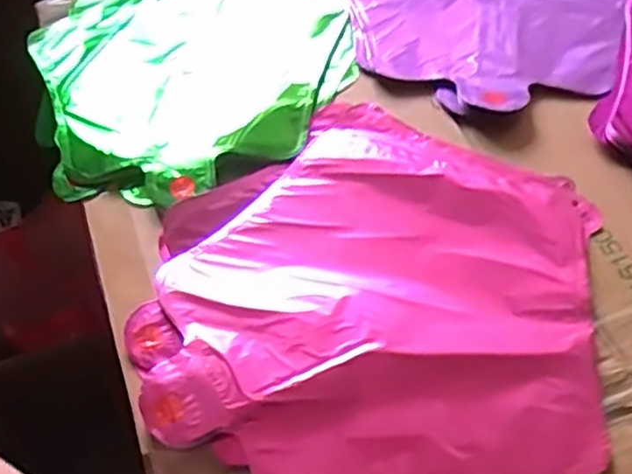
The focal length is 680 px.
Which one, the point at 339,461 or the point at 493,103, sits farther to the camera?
the point at 493,103

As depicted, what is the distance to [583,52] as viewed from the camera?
500 millimetres

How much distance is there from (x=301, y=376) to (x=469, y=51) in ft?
0.91

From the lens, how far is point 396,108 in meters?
0.48

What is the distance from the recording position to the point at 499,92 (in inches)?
18.49

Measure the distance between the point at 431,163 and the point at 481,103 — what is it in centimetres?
5.7

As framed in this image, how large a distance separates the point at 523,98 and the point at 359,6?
0.15 metres

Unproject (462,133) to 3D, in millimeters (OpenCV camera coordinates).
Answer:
(97, -70, 465)

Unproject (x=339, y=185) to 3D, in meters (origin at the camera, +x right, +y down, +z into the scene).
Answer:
(0.014, -0.033, 0.436)

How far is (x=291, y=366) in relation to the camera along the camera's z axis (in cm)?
35.8

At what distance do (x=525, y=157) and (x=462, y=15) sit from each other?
142 millimetres

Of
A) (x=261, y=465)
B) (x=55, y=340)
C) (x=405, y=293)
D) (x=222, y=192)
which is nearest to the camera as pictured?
(x=261, y=465)

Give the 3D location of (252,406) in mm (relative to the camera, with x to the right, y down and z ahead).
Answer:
(-33, 86, 346)

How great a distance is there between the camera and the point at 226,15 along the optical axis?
1.806ft

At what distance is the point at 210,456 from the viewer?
34.6 cm

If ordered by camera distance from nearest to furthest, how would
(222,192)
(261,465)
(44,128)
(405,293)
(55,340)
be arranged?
(261,465), (405,293), (222,192), (44,128), (55,340)

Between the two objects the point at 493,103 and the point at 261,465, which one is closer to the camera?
the point at 261,465

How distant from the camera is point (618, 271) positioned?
40.2cm

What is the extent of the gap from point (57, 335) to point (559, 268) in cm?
70.1

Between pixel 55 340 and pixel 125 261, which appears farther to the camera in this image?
pixel 55 340

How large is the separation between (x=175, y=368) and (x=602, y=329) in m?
0.23

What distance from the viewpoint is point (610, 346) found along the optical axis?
1.223 feet

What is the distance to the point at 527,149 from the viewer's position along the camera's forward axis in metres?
0.46
